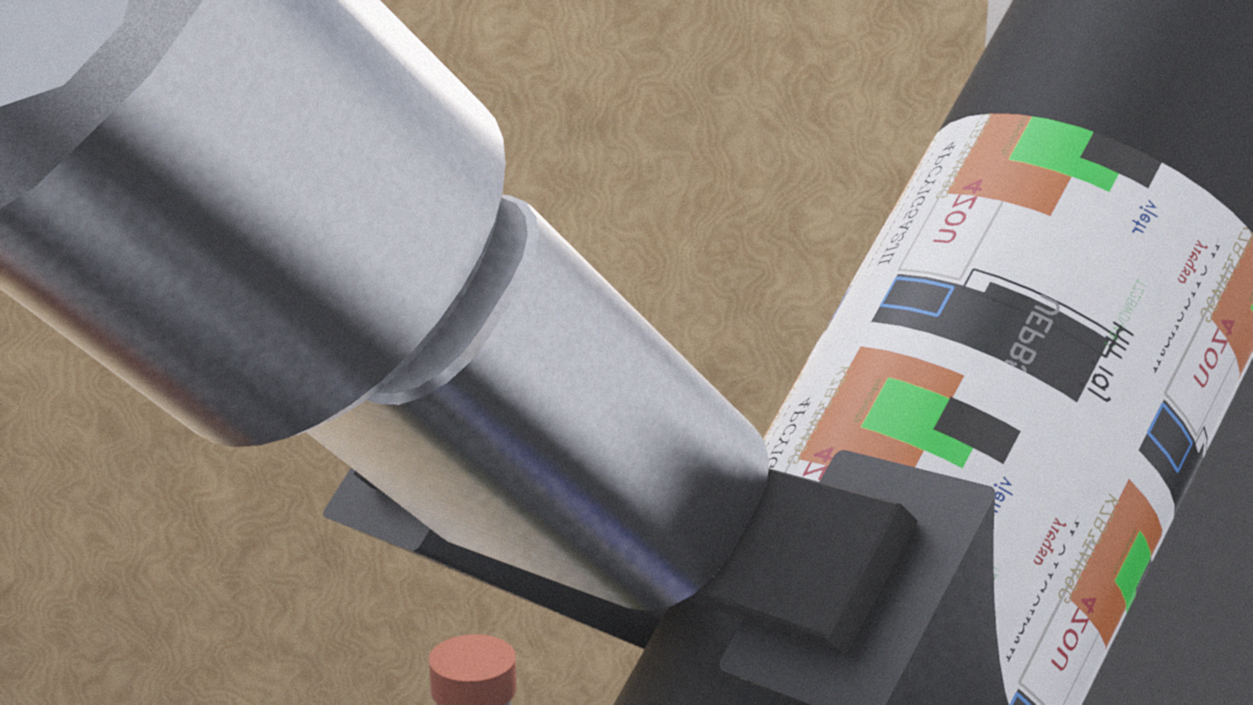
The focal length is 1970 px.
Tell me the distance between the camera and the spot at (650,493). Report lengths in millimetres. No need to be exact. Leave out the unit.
278
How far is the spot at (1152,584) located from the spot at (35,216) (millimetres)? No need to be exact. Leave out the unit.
2839
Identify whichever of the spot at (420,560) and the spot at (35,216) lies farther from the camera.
spot at (420,560)
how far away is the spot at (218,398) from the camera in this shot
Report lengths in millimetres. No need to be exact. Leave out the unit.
256
